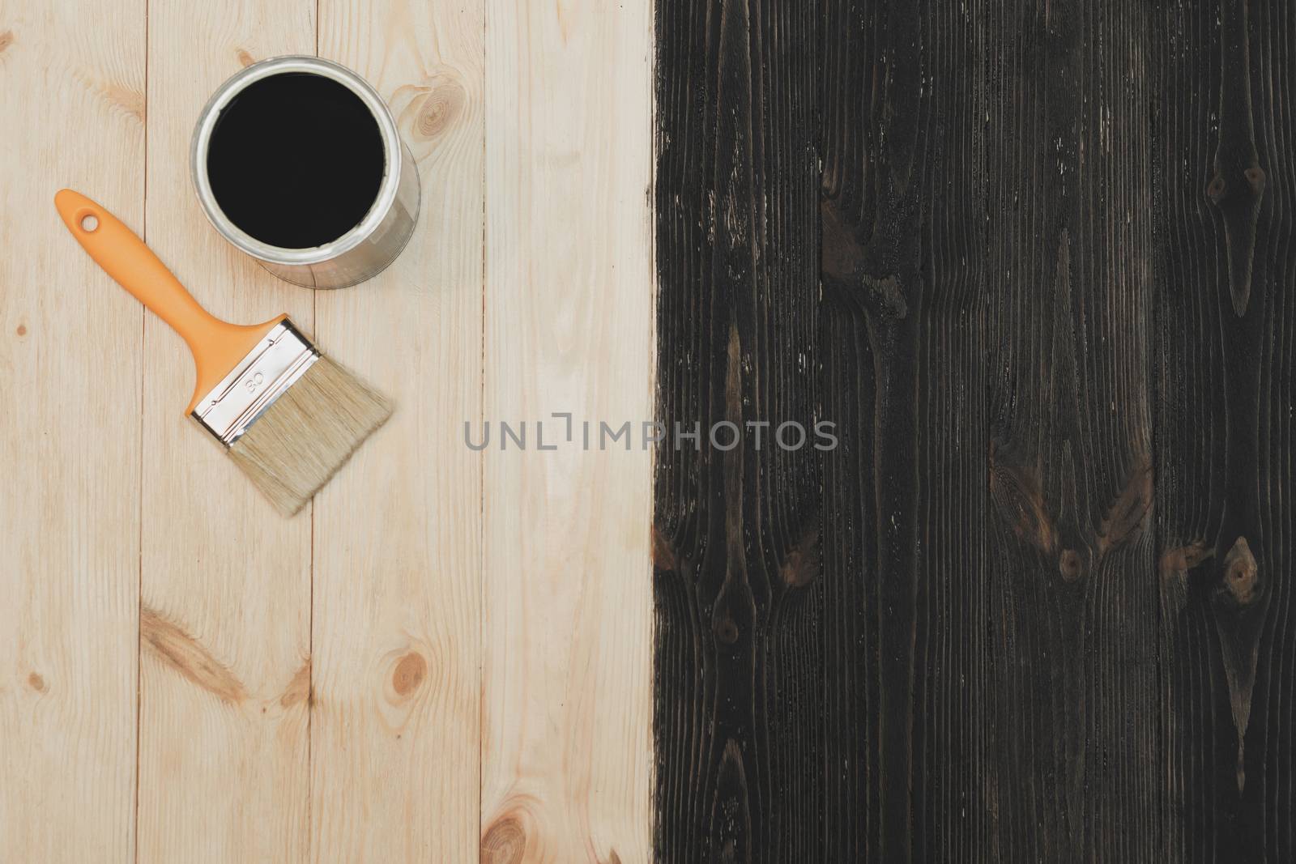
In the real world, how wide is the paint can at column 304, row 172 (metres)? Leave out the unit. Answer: 0.105
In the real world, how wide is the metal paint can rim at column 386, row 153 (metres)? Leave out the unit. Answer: 0.105
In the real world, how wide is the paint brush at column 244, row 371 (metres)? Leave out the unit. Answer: 0.075
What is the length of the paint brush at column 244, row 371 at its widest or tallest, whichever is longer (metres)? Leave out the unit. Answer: 0.217
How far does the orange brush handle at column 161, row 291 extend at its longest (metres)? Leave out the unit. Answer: 0.136
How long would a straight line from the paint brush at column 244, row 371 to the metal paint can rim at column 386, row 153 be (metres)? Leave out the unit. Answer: 0.152
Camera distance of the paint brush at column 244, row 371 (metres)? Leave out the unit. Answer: 0.581
